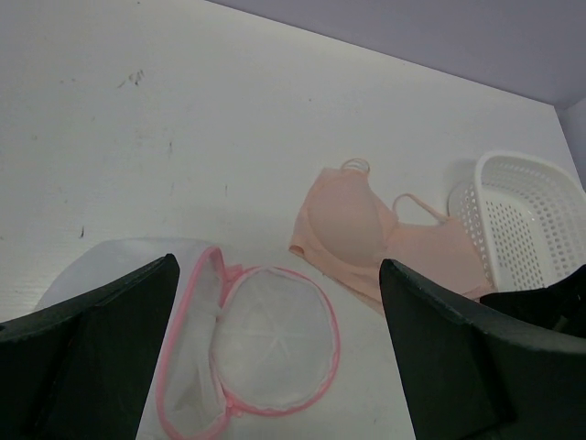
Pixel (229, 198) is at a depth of 44.8cm.
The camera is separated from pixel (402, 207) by 54.0cm.
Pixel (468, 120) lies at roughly 66.8cm from the camera.
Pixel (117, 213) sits 39.5cm from the camera.
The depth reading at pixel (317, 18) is 57.9cm.
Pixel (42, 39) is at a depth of 43.4cm.
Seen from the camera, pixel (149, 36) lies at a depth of 48.9cm.
